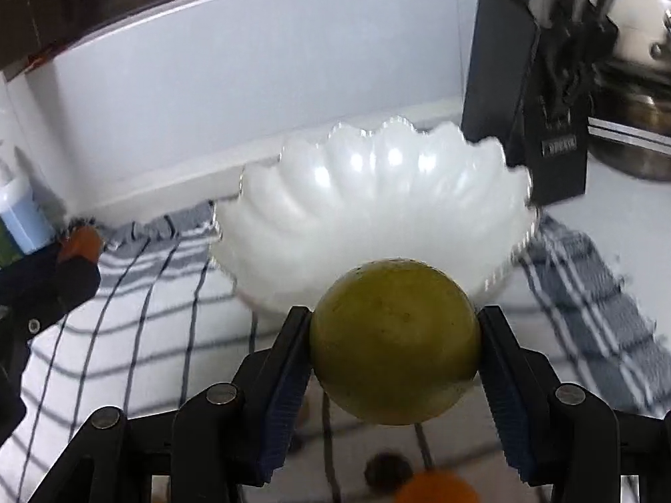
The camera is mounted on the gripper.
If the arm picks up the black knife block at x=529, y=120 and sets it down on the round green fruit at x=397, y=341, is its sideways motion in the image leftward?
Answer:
yes
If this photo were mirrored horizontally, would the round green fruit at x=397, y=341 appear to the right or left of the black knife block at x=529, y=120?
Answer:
right
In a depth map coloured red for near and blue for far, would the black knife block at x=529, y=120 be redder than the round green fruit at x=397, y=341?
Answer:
no
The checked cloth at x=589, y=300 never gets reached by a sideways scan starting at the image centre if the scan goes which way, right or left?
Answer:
left
